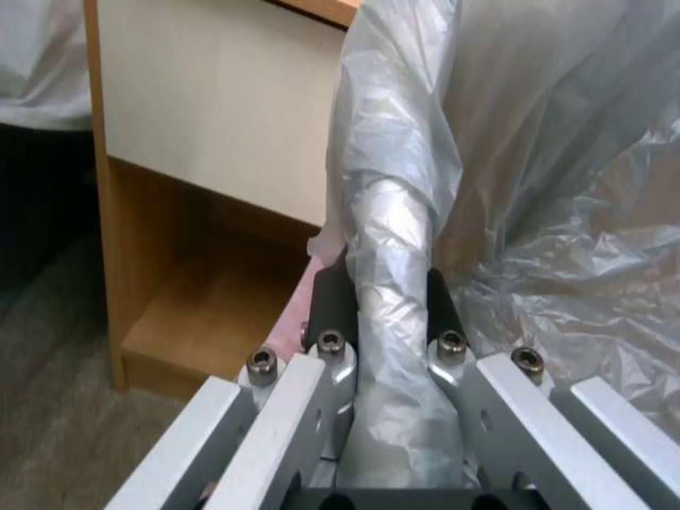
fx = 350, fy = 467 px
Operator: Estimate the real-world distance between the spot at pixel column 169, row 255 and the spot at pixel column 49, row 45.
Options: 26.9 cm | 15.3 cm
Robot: 26.9 cm
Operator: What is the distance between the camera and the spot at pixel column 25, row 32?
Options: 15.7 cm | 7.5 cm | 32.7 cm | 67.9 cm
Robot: 32.7 cm
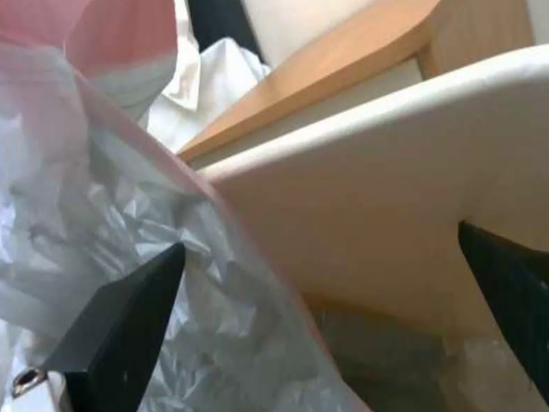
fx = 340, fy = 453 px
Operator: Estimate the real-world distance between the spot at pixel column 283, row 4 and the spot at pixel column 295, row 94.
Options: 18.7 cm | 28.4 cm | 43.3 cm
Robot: 43.3 cm
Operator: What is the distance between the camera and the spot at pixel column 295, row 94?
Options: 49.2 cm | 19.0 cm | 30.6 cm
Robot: 30.6 cm
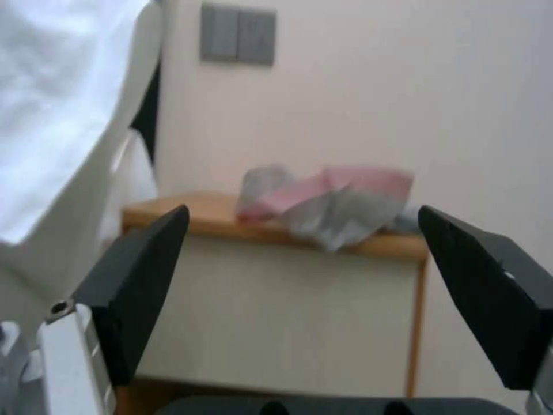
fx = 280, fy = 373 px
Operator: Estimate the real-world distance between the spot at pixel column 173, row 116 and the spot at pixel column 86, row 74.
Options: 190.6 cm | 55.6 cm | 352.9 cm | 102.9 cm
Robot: 55.6 cm
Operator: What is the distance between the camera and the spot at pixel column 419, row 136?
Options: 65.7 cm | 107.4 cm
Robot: 65.7 cm
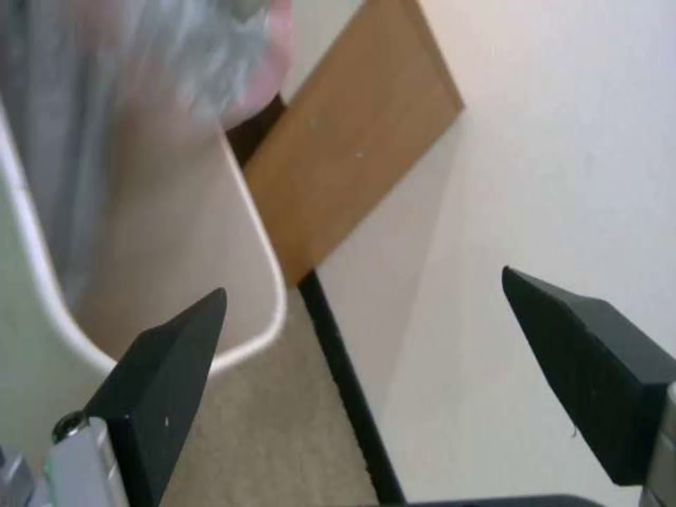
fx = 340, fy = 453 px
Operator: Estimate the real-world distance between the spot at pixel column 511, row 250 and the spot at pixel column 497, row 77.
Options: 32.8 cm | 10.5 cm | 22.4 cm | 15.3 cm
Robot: 22.4 cm
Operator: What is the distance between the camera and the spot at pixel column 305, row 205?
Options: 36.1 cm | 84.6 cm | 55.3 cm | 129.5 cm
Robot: 55.3 cm
